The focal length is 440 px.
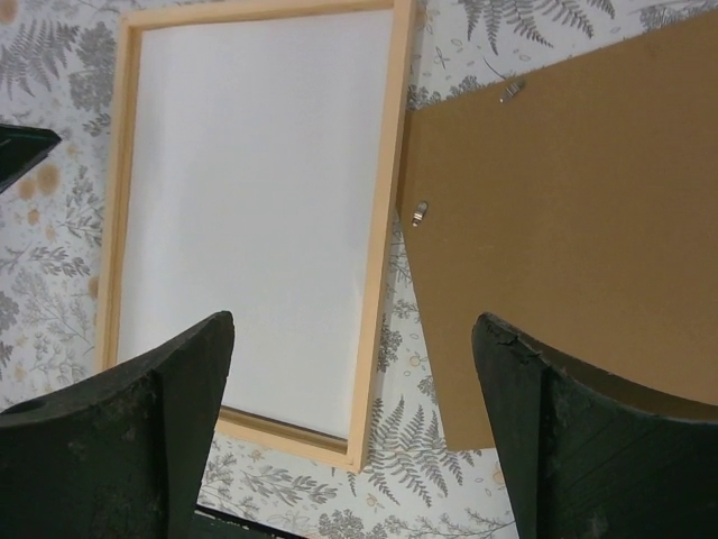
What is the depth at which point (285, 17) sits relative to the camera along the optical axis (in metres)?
0.433

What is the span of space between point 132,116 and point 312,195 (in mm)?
250

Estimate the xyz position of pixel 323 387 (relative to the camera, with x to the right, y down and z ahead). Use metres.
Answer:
(-0.033, 0.114, 0.430)

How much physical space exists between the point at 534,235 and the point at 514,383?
0.918 feet

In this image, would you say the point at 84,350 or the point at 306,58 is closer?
the point at 306,58

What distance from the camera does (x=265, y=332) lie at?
1.480ft

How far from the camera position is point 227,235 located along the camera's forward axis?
464 millimetres

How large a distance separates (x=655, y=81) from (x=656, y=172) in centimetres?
6.9

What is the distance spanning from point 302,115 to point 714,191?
13.73 inches

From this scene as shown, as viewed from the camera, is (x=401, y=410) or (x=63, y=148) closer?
(x=401, y=410)

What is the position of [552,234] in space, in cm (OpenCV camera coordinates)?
(15.9, -3.0, 35.7)

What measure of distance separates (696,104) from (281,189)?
1.152 ft

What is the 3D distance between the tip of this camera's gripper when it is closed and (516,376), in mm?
59

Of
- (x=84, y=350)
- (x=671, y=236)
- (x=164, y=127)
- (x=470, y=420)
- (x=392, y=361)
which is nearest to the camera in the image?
(x=671, y=236)

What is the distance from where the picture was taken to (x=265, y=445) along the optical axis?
0.441 metres

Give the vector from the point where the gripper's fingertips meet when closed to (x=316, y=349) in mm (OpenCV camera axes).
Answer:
(-37, 59, 282)

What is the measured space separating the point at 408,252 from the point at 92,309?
0.400 m

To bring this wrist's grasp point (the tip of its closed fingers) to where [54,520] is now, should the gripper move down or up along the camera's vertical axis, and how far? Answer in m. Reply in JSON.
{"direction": "down", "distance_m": 0.020}

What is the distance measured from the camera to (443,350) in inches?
15.32

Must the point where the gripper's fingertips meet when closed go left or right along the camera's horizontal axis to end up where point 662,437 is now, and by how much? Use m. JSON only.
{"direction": "right", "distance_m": 0.042}

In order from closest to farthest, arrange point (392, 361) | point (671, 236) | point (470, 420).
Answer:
point (671, 236) < point (470, 420) < point (392, 361)

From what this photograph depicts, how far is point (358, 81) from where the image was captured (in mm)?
411

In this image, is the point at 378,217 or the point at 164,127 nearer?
the point at 378,217

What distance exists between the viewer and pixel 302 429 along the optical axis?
43.9 cm

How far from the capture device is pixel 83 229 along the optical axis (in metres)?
0.536

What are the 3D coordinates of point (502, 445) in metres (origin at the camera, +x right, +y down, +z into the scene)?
(0.040, 0.048, 0.120)

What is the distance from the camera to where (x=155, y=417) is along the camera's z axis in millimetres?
91
